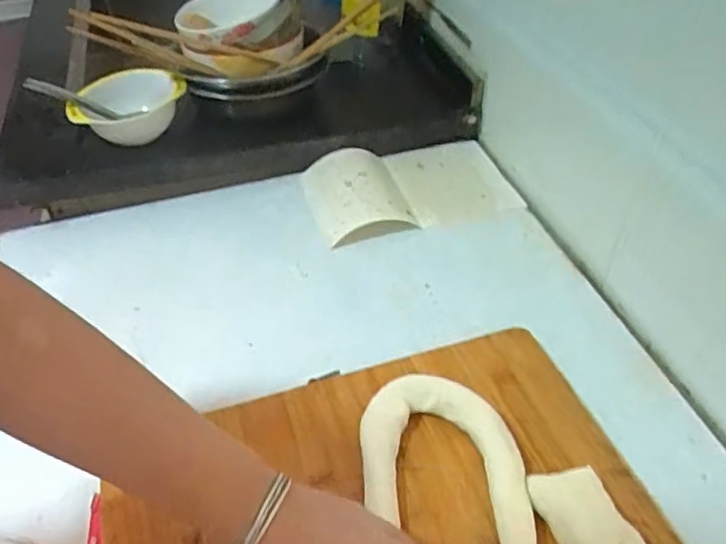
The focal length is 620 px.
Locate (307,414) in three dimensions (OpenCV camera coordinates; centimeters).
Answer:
(-4.4, 11.3, 49.0)

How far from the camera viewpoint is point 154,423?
13.38 inches

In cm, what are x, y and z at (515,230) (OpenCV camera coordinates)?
(16.2, -4.4, 66.9)

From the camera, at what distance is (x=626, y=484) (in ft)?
1.468

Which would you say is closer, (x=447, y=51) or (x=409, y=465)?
(x=409, y=465)

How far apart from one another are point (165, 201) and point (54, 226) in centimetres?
13.4

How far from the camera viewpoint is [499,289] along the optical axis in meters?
0.615

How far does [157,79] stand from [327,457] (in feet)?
1.691

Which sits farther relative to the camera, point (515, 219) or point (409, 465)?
point (515, 219)

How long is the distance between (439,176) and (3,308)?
54.9 cm

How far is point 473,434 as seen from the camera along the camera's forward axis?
45.5cm

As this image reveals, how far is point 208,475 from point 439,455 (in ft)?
0.595

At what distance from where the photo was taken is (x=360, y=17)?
30.41 inches

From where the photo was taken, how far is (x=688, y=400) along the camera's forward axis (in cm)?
52.8

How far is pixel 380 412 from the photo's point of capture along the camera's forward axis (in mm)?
467

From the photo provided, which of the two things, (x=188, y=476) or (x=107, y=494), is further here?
(x=107, y=494)

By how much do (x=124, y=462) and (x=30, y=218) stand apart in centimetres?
51.7

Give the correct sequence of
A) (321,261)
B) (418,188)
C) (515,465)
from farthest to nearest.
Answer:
1. (418,188)
2. (321,261)
3. (515,465)

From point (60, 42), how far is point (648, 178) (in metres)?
1.137

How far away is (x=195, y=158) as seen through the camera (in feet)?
2.460

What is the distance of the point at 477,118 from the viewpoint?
77.7 centimetres

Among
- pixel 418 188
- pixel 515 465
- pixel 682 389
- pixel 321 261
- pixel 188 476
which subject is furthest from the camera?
pixel 418 188

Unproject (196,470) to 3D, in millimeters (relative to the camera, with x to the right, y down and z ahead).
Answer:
(-94, 112, 344)
